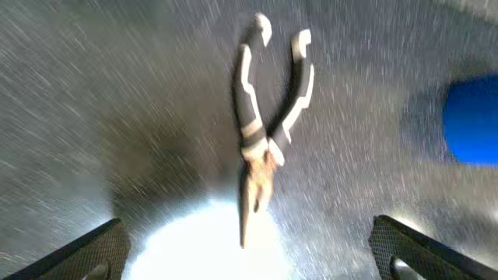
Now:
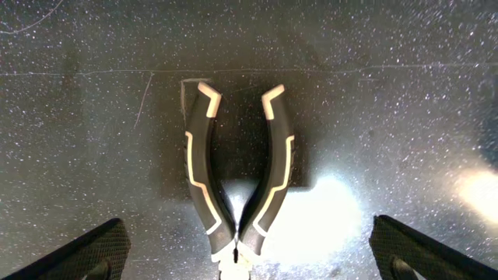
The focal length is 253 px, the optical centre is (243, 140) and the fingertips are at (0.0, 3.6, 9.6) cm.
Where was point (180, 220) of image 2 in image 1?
[219, 124]
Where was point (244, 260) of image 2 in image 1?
[271, 159]
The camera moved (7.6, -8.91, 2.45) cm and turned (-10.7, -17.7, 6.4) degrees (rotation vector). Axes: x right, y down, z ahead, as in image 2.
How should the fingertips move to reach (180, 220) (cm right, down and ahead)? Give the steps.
In image 1: (219, 124)
Lens distortion: small
Without the rotation = (219, 124) rotated by (10.7, 17.7, -6.4) degrees = (294, 73)
Disparity in y = 73 - 220 = -147 px
Pixels from centre = 73 - 140 = -67 px
Depth = (focal length × move down - pixels from centre × move ahead) / disparity = (253 × (-8.91) - (-67) × 2.45) / (-147) = (-2254.23 - (-164.15)) / (-147) = -2090.08 / (-147) = 14.2 cm
Right of the camera = (x - centre x) × depth / focal length = (180 - 243) × 14.2 / 253 = -3.5 cm
Down from the camera = (y - centre y) × depth / focal length = (220 - 140) × 14.2 / 253 = 4.5 cm
From the fingertips = (right, down, depth) - fingertips = (-3.5, 4.5, 14.2) - (0.0, 3.6, 9.6) = (-3.5, 0.9, 4.6) cm
If I closed now, would that point be between the fingertips? no
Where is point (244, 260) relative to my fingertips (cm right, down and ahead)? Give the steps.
In image 1: (271, 159)
Lens distortion: small
Without the rotation = (271, 159) rotated by (10.7, 17.7, -6.4) degrees = (356, 103)
Disparity in y = 103 - 260 = -157 px
Pixels from centre = 103 - 140 = -37 px
Depth = (focal length × move down - pixels from centre × move ahead) / disparity = (253 × (-8.91) - (-37) × 2.45) / (-157) = (-2254.23 - (-90.65)) / (-157) = -2163.58 / (-157) = 13.8 cm
Right of the camera = (x - centre x) × depth / focal length = (244 - 243) × 13.8 / 253 = 0.1 cm
Down from the camera = (y - centre y) × depth / focal length = (260 - 140) × 13.8 / 253 = 6.5 cm
From the fingertips = (right, down, depth) - fingertips = (0.1, 6.5, 13.8) - (0.0, 3.6, 9.6) = (0.1, 2.9, 4.2) cm
If I closed now, would that point be between the fingertips? no
